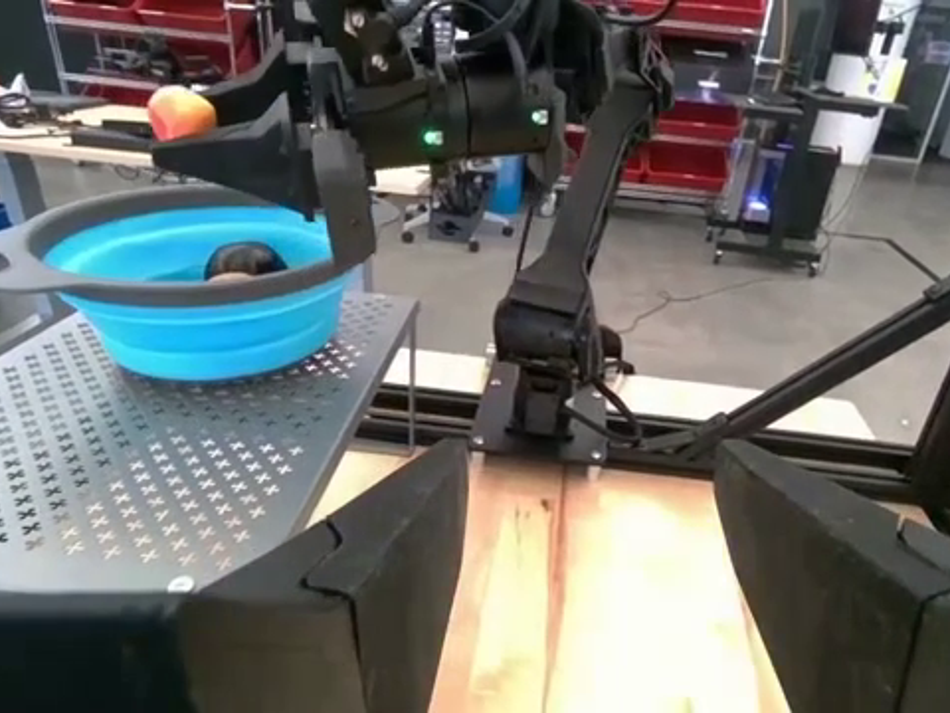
Prompt: Check the distance from my fingertips to the bowl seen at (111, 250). Answer in cm. Round it. Spell it out.
Response: forty-three centimetres

